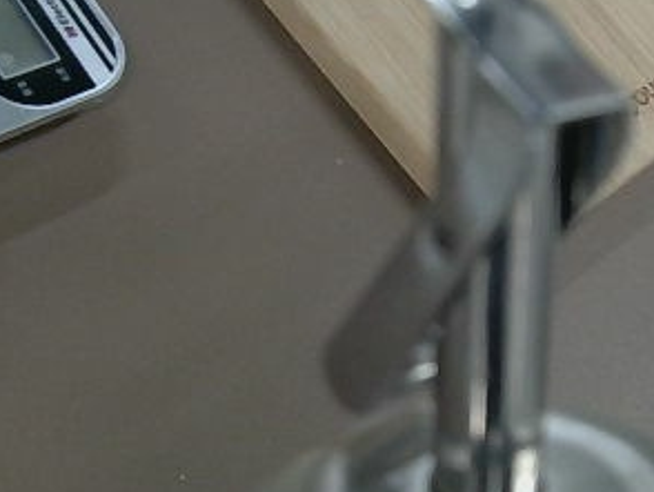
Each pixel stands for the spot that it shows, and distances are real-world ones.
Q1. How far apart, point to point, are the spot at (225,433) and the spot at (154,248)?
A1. approx. 7.1 centimeters

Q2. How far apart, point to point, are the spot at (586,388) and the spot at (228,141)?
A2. approx. 16.5 centimeters

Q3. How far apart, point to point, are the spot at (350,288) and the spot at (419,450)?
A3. approx. 19.6 centimeters

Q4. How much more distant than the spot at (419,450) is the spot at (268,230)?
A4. approx. 19.7 centimeters

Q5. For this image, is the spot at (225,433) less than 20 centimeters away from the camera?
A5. no

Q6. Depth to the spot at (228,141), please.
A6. approx. 39.2 centimeters

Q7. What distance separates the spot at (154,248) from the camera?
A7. approx. 36.3 centimeters

